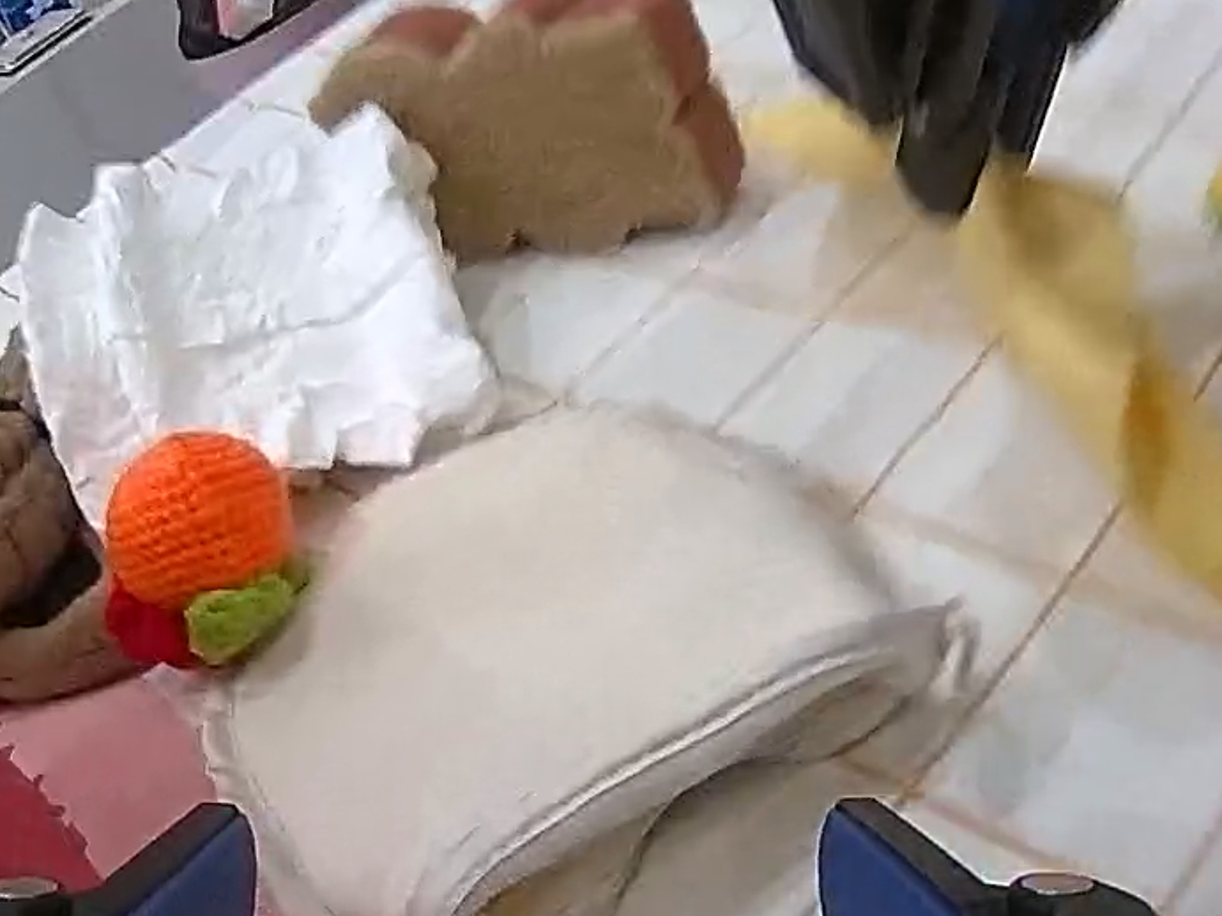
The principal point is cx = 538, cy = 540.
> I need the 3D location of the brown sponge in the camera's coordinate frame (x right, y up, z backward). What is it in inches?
(0.1, 4.0, -13.2)
